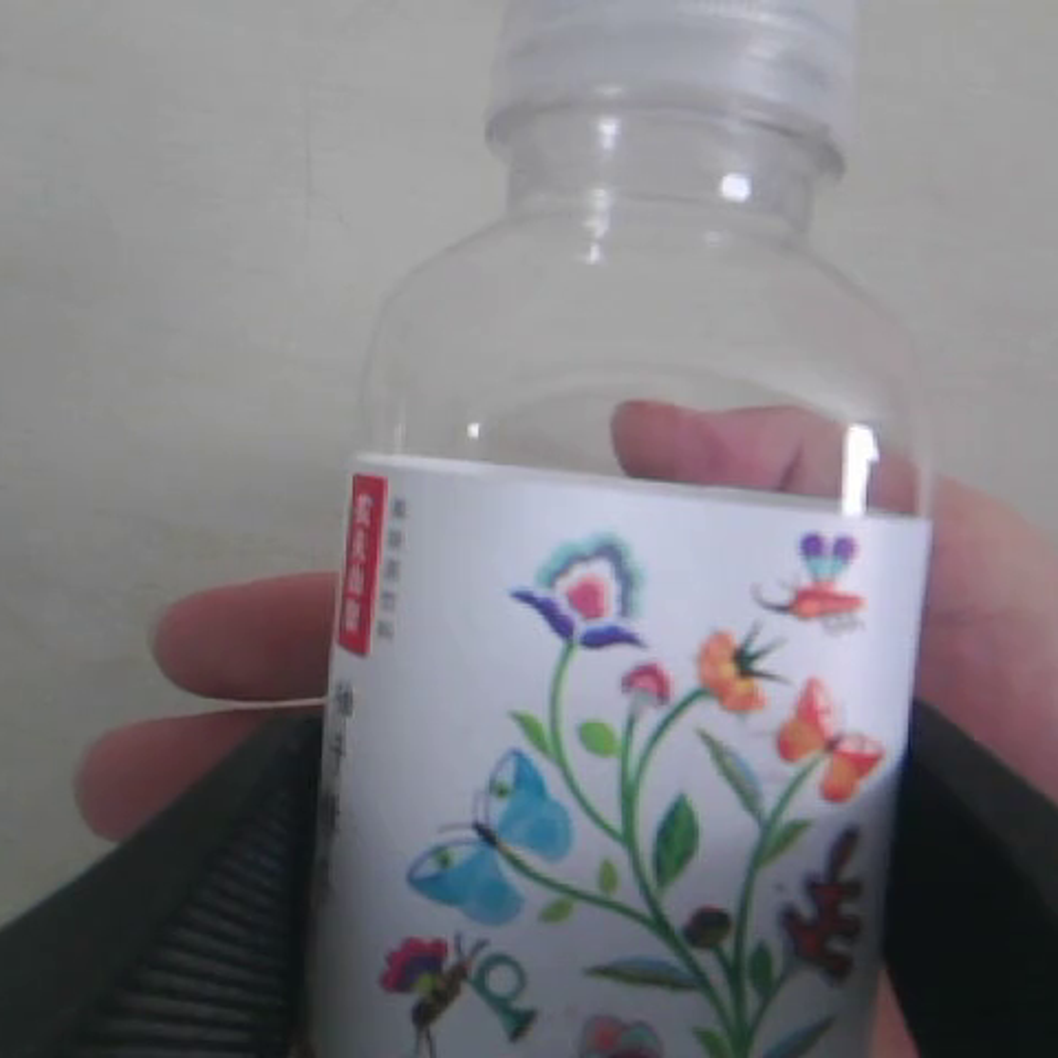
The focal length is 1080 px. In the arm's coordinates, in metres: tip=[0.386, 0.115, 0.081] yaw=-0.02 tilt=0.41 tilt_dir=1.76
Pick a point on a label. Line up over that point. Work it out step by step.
Label: pixel (631, 730)
Where the gripper would land: (597, 793)
Offset right in the image ≈ 0.005 m
Offset up in the image ≈ 0.013 m
Image right, in the arm's axes = (cos(yaw), sin(yaw)) = (cos(-0.02), sin(-0.02)) = (1.000, -0.020)
Image up, in the arm's axes = (-sin(yaw), cos(yaw)) = (0.020, 1.000)
Move = offset right · image right + offset up · image up = 0.005 · (1.000, -0.020) + 0.013 · (0.020, 1.000) = (0.005, 0.013) m
Goal = tip + move = (0.386, 0.115) + (0.005, 0.013) = (0.391, 0.128) m
Length of the move = √(0.005² + 0.013²) = 0.014 m
Already lined up (within 0.02 m)? 0.014 < 0.02, so yes
